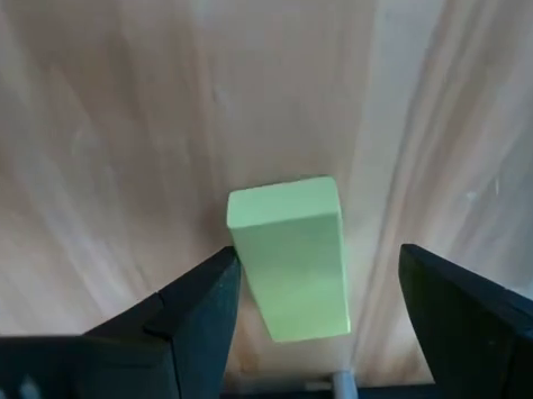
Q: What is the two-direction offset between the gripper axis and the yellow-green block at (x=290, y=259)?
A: Left by 1.0 centimeters, up by 0.3 centimeters.
